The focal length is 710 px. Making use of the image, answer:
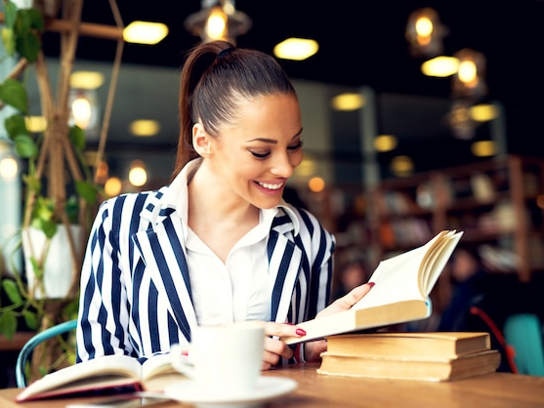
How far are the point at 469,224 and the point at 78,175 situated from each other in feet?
20.1

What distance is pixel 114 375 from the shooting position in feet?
3.61

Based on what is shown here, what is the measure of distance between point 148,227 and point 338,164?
26.6 feet

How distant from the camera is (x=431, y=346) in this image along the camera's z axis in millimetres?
1116

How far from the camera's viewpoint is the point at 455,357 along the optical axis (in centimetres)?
110

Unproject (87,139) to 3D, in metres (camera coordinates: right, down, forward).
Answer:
(-2.12, -0.75, 8.08)

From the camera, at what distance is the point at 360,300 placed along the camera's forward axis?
130cm

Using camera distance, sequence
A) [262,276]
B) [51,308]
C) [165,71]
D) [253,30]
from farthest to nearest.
[165,71] > [253,30] > [51,308] > [262,276]

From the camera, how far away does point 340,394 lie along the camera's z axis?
1.03 meters

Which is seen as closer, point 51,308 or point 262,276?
point 262,276

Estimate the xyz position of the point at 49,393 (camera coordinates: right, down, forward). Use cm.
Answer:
(-33, 28, 105)

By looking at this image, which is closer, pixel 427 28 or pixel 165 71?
pixel 427 28

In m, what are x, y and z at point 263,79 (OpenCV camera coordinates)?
(-0.02, -0.28, 1.60)

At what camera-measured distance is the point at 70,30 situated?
8.25 ft

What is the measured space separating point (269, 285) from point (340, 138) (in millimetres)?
8185

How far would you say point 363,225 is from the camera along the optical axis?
8932 mm

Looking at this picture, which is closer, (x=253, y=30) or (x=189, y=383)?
(x=189, y=383)

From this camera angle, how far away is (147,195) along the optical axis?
1.71 metres

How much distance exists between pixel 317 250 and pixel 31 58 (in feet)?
4.06

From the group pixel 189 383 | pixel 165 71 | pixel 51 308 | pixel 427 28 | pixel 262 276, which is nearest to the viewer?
pixel 189 383

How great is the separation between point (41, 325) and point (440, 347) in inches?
67.6

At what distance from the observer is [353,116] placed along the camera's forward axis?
383 inches

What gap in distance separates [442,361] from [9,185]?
5.79m
